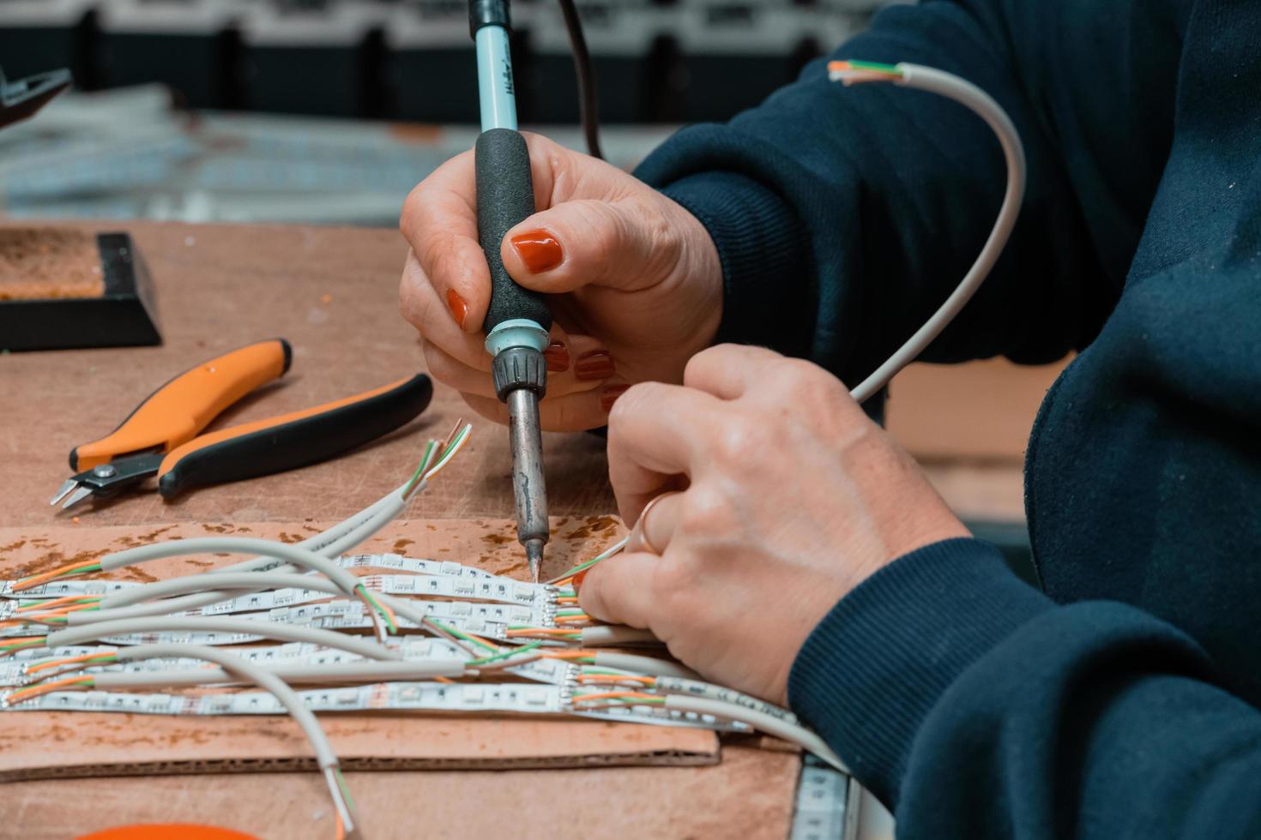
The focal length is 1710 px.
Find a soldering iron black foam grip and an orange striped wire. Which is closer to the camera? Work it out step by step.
Soldering iron black foam grip: pixel (502, 217), depth ≈ 57.2 cm
Orange striped wire: pixel (64, 662), depth ≈ 47.6 cm
Comparison: 47.6 < 57.2
Closer to the camera: orange striped wire
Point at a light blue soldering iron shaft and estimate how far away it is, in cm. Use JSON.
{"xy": [496, 78], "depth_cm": 60.2}
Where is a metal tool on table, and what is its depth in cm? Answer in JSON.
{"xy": [235, 445], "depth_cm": 58.2}
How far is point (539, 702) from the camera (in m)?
0.46
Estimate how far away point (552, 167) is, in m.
0.62
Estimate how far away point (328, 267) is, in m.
0.77
